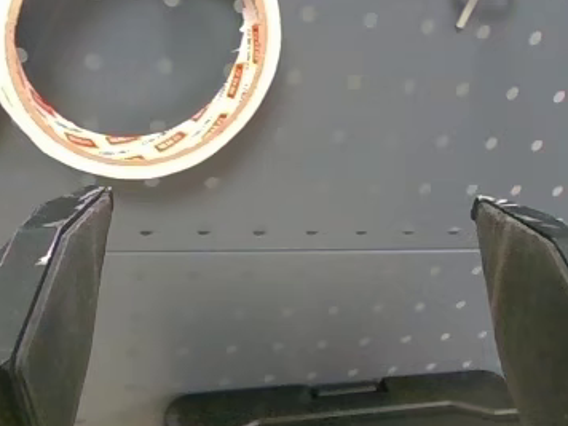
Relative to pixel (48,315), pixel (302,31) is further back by 141mm.
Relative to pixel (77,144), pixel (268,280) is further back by 93mm.
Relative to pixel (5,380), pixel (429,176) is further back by 207mm.
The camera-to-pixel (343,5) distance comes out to 229mm.
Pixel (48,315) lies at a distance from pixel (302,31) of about 167mm.
